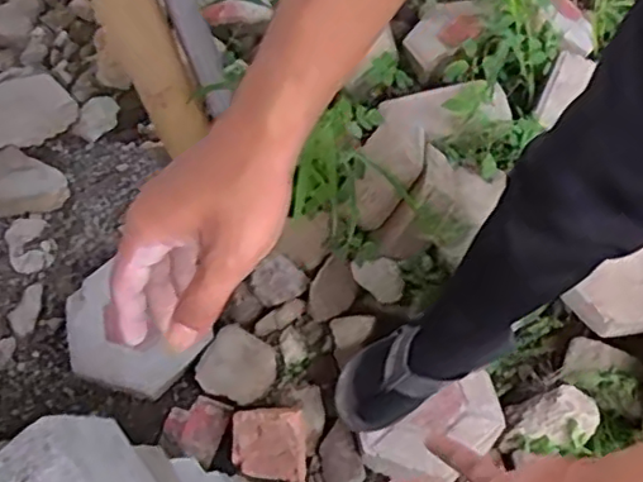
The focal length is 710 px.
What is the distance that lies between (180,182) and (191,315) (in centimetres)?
6.8

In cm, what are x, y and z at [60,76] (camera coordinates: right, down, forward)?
(-48.2, -30.4, 130.3)

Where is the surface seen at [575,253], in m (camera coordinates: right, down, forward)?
(0.245, 0.012, 0.679)

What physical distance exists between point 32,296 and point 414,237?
1.906ft

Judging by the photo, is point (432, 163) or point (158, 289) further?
point (432, 163)

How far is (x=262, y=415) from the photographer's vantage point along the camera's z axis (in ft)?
3.09

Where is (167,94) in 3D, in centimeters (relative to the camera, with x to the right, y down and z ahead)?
(-22.0, -21.0, 100.9)

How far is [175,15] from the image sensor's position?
3.120ft

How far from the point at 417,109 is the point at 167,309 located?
0.82m

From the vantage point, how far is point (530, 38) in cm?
118.3

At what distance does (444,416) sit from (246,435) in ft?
0.87

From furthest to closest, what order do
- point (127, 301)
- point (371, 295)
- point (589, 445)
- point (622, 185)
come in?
point (371, 295), point (589, 445), point (622, 185), point (127, 301)

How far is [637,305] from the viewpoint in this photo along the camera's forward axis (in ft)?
3.19

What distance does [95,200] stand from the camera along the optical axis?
1137 millimetres

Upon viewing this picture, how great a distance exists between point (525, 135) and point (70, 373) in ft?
2.61

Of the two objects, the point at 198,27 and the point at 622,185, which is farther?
the point at 198,27

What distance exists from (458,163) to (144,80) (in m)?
0.51

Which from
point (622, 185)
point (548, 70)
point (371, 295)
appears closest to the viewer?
point (622, 185)

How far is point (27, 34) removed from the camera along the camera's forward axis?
132.4 cm

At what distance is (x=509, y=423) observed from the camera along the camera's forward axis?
0.98m

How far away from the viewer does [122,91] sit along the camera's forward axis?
1.27 metres

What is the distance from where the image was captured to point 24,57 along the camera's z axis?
1.31 m

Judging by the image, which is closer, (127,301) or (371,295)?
(127,301)
